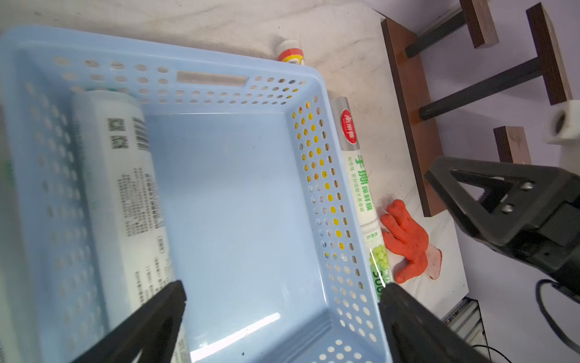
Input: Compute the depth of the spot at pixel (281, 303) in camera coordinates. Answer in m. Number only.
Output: 0.257
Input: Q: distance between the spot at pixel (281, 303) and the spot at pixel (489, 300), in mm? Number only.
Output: 631
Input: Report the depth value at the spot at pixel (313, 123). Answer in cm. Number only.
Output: 26.3
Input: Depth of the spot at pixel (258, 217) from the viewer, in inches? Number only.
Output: 10.2
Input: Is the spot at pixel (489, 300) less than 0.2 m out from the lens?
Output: no
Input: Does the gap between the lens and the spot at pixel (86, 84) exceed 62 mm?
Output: yes
